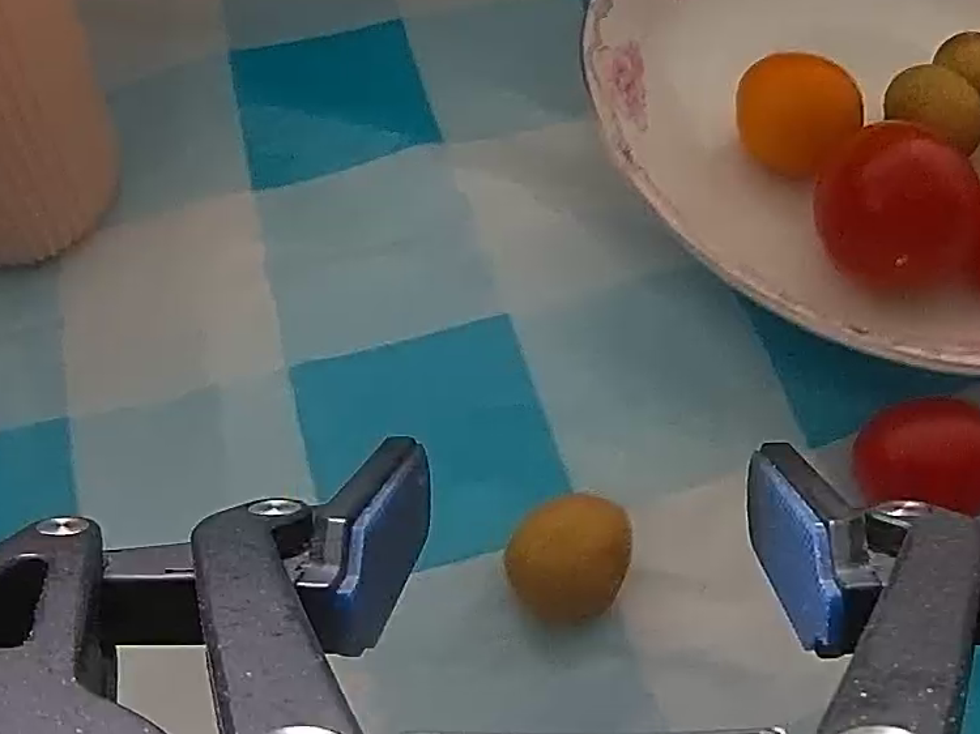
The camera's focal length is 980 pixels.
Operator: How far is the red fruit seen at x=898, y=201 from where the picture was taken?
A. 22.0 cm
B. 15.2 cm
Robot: A
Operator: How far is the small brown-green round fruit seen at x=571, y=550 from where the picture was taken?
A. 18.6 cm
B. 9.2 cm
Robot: A
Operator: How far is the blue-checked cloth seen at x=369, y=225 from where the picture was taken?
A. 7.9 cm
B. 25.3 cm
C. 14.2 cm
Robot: B
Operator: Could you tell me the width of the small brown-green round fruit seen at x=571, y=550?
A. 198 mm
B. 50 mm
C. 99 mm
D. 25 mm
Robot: D
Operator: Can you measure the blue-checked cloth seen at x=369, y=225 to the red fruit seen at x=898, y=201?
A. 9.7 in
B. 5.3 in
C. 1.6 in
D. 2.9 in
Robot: B
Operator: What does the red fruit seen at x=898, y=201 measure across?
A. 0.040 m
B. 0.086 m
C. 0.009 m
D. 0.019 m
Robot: A
